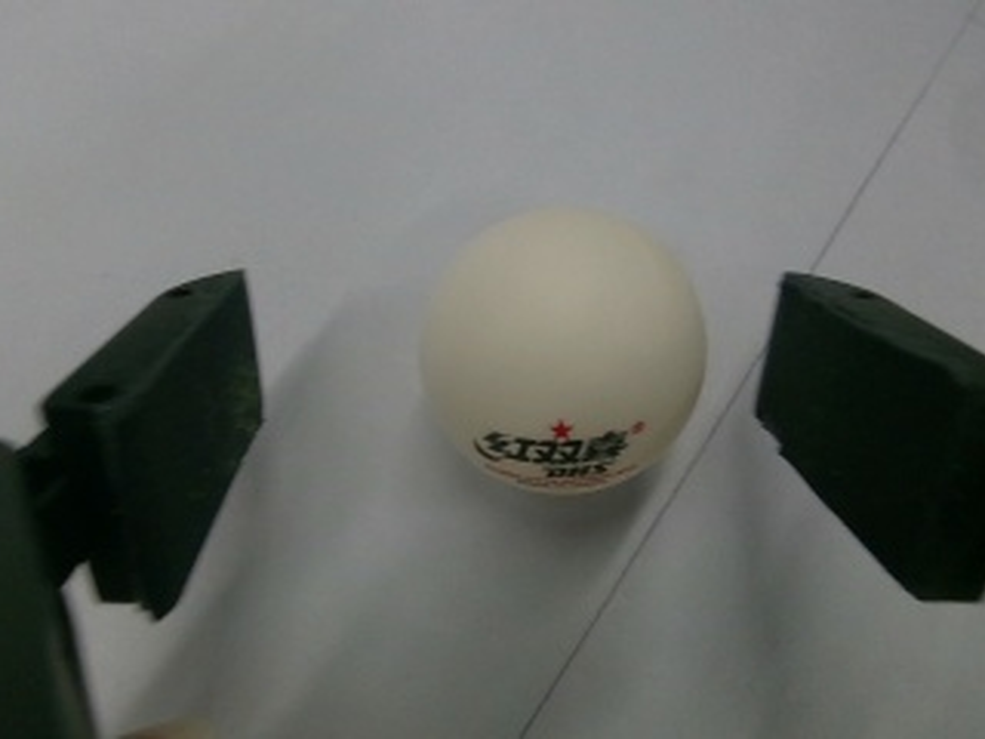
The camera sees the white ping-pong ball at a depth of eight centimetres.
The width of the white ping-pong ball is four centimetres.
